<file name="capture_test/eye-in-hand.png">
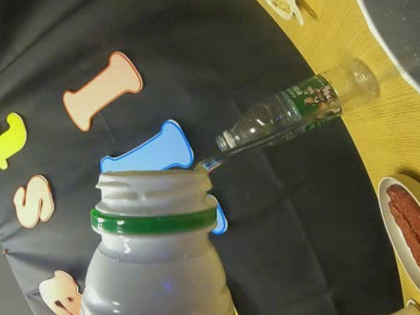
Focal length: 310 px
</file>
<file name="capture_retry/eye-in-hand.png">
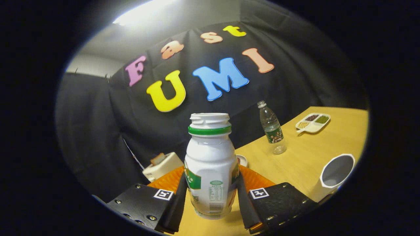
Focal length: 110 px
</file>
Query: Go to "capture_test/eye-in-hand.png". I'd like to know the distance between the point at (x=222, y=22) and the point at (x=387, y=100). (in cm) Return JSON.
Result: {"estimate_cm": 55.5}
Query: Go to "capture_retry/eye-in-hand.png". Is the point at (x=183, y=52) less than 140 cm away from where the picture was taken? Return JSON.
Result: {"estimate": true}
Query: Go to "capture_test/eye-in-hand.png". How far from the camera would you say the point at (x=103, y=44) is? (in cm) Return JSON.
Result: {"estimate_cm": 84.7}
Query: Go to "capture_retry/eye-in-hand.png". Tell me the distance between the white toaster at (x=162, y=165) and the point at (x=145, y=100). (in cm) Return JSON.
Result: {"estimate_cm": 61.0}
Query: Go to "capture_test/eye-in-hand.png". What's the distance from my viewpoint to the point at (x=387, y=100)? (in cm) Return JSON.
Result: {"estimate_cm": 32.1}
